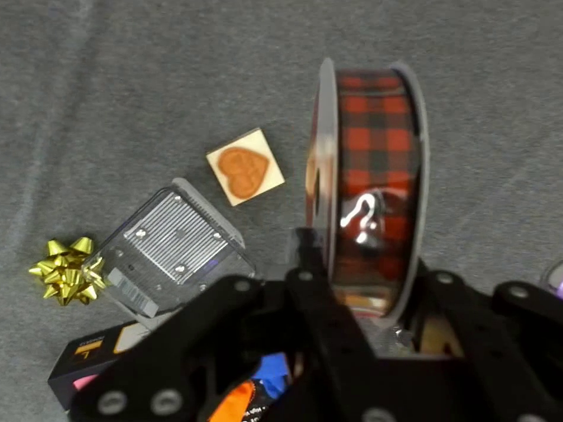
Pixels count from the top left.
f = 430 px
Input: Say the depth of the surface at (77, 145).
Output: about 14.5 in
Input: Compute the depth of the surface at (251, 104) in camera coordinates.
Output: about 14.5 in
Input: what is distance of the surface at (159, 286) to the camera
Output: about 16.0 in
